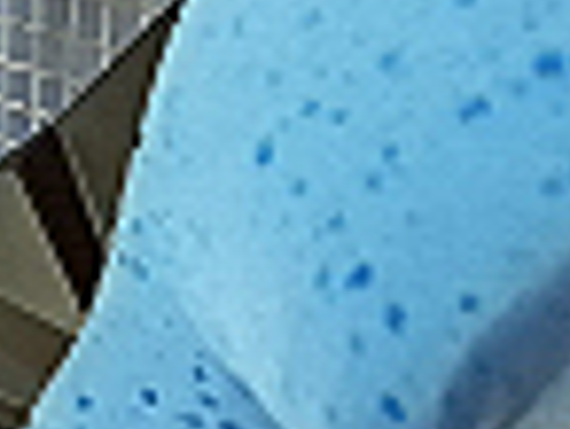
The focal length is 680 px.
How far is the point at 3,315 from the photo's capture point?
0.778ft

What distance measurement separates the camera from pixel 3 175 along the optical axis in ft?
1.52

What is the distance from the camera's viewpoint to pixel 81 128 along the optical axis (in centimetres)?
47.8

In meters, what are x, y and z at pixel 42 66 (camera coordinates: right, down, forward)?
(-0.287, -0.176, 0.776)

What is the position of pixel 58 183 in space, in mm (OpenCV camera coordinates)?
(-163, -22, 478)

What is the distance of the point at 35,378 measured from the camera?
0.793 ft

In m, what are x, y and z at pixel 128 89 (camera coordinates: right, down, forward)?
(-0.105, -0.084, 0.445)

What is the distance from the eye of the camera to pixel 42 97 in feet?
2.60

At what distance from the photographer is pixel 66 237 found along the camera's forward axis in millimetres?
467

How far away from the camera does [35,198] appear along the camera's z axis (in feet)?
1.52

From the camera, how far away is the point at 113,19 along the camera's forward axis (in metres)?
0.71

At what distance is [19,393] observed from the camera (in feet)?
0.78
